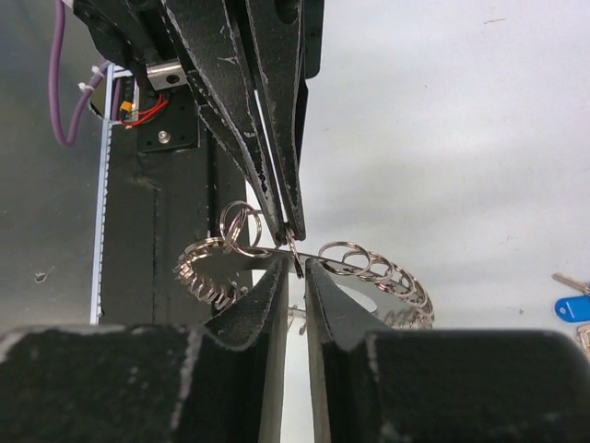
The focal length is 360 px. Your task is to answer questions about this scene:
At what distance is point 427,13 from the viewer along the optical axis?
1.432 feet

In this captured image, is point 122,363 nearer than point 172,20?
Yes

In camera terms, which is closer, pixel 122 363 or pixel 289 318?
pixel 122 363

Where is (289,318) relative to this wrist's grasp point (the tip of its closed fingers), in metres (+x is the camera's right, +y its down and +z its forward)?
(-0.008, 0.072, 0.190)

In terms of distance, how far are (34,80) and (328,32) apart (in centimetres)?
38.5

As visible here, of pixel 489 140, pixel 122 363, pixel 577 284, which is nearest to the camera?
pixel 122 363

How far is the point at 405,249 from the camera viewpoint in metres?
0.354

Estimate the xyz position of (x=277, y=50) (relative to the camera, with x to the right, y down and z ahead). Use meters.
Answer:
(-0.007, -0.055, 0.115)

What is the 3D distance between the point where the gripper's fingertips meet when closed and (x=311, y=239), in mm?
218

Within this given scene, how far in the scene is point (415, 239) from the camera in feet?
1.169

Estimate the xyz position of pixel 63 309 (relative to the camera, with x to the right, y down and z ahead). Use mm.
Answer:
(-244, 88, 368)

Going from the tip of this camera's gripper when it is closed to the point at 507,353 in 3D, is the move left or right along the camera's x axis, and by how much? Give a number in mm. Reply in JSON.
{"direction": "right", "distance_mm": 20}

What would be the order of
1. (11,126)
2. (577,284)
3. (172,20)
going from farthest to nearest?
(11,126)
(577,284)
(172,20)

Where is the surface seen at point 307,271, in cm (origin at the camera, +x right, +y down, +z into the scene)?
(0.3, 1.7, 12.8)

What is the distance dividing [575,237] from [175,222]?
0.399 meters

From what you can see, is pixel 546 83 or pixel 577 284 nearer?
pixel 577 284

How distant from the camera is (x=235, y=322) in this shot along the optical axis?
0.082 meters

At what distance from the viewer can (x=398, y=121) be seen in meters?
0.397

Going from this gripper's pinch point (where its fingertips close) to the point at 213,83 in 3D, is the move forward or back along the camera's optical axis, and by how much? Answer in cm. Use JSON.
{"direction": "back", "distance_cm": 3.4}

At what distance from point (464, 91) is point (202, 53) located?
1.218 ft

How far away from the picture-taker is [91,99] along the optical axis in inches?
17.69

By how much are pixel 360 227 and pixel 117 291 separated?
10.11 inches

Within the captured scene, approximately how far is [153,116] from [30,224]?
7.22 inches

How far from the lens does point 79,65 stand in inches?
18.33

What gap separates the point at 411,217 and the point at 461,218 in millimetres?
49

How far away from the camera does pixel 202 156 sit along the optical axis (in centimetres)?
40.4

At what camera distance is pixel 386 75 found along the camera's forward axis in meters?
0.416
